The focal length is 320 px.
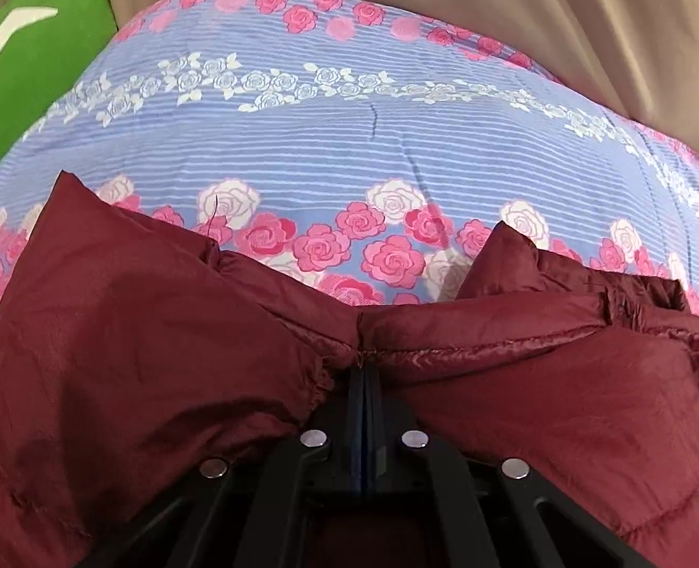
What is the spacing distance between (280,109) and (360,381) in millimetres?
221

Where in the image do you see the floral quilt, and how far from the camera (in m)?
(365, 150), 0.208 m

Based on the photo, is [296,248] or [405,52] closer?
[296,248]

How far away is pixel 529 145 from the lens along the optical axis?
0.209 m

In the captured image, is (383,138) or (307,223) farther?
(383,138)

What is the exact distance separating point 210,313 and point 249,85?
228mm

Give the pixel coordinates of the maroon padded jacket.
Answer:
(575, 397)

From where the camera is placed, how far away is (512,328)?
0.111 m

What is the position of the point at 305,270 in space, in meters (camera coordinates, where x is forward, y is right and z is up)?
(0.163, -0.022, 0.007)

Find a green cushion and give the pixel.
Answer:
(24, 82)

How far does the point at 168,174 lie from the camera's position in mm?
183

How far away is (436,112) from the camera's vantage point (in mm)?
224

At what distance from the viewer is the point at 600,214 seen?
196 millimetres

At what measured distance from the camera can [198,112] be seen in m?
0.218

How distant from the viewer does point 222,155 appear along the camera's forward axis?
19.7cm

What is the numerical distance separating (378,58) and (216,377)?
1.042 ft

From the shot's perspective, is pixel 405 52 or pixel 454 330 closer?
pixel 454 330

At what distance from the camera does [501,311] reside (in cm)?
11.5

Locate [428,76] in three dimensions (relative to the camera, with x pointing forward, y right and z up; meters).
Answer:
(0.262, 0.075, 0.203)

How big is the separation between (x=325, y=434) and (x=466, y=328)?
0.213 feet
